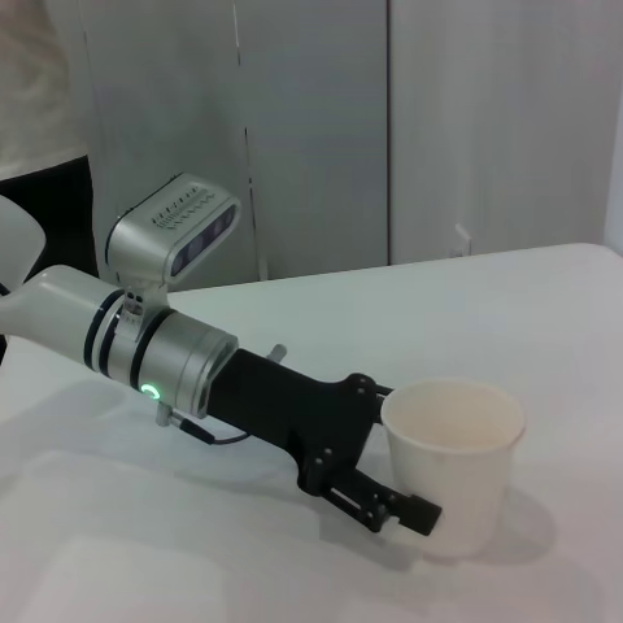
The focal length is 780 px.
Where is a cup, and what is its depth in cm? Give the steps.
Location: (454, 428)
Opposite edges: (452, 379), (452, 557)
Span in the image = 557 - 379 = 178 px
Actual span ≈ 10.6 cm
Depth = focal length × actual span / span in the image = 780 × 10.6 / 178 = 46.4 cm
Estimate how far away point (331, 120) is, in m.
2.069
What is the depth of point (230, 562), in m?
0.479
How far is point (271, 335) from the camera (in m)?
0.725
